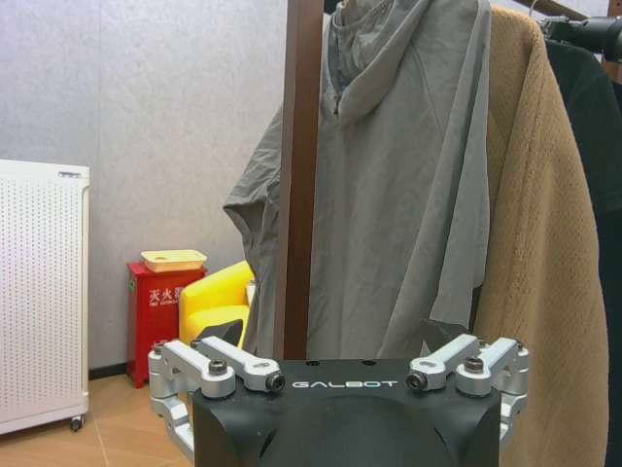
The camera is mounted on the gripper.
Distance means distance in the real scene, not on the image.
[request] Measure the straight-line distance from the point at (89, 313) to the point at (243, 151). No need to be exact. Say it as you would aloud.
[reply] One hundred ten centimetres
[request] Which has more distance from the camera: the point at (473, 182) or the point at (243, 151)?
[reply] The point at (243, 151)
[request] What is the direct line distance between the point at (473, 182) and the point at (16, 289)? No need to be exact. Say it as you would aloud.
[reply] One hundred fifty-three centimetres
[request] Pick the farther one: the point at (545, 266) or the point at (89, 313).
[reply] The point at (89, 313)
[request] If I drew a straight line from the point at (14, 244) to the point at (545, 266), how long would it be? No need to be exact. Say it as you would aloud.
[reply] One hundred fifty-four centimetres
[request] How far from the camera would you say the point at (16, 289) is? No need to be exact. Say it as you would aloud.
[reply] One hundred thirty-one centimetres
